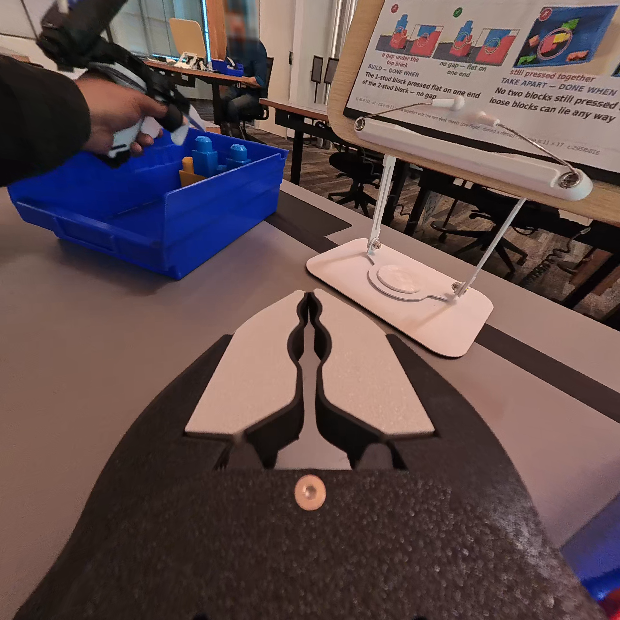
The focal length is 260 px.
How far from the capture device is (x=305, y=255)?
39.0cm

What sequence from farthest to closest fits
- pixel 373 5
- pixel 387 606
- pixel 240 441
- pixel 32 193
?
pixel 32 193 > pixel 373 5 > pixel 240 441 > pixel 387 606

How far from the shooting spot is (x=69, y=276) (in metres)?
0.285

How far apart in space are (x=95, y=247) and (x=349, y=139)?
0.319 meters

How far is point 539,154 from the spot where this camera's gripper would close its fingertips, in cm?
22.0

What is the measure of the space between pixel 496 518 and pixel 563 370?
0.333 metres

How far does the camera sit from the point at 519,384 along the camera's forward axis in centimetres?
25.8

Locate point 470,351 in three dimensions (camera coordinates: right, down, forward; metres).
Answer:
(0.174, 0.045, 0.283)

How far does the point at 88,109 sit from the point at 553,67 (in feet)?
1.380

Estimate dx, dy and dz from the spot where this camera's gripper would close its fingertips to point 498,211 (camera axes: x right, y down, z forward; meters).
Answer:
(0.986, -0.506, 1.218)

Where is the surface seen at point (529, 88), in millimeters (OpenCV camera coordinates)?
(172, -173, 203)

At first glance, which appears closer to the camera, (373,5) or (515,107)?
(515,107)

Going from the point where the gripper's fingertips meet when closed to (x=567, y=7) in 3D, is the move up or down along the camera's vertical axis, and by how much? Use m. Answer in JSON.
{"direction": "up", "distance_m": 0.208}

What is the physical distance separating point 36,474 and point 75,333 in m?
0.118

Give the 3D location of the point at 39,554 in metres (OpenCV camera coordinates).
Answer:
(-0.136, 0.123, 0.131)

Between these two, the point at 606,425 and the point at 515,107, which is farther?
the point at 606,425

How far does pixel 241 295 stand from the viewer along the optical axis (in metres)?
0.300

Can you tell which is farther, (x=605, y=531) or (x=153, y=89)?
(x=153, y=89)

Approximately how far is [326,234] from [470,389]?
316 mm

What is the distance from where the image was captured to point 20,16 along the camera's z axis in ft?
12.763

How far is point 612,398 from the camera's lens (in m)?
0.260

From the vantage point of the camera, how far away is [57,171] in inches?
12.39

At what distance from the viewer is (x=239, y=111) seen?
10.425ft

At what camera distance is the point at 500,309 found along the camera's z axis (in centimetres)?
35.2

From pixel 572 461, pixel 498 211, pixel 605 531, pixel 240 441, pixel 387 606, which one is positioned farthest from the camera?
pixel 498 211

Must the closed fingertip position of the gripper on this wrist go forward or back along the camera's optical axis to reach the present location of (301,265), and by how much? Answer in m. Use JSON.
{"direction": "forward", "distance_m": 0.221}

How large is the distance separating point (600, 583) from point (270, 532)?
0.430 feet
